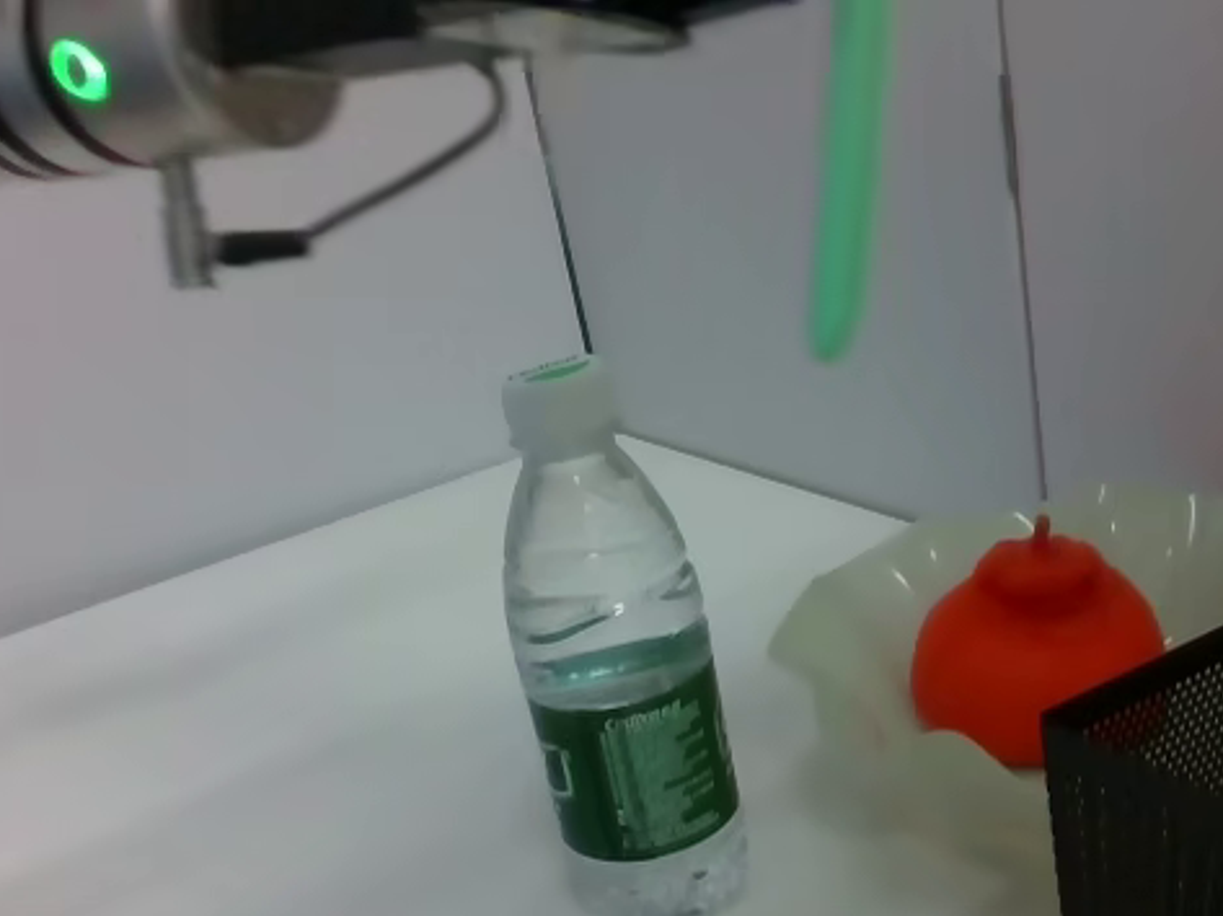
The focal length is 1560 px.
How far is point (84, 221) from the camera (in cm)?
83.4
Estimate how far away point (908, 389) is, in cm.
74.3
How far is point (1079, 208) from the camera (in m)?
0.609
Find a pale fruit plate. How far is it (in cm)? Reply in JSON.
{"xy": [1213, 557], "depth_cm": 58.7}
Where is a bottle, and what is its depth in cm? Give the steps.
Location: (603, 599)
Endpoints: (517, 665), (704, 623)
Span in the image = √((704 − 517)² + (665 − 623)²) = 192 px
True span ≈ 5.7 cm
Depth = focal length × true span / span in the image = 1560 × 5.7 / 192 = 46.3 cm
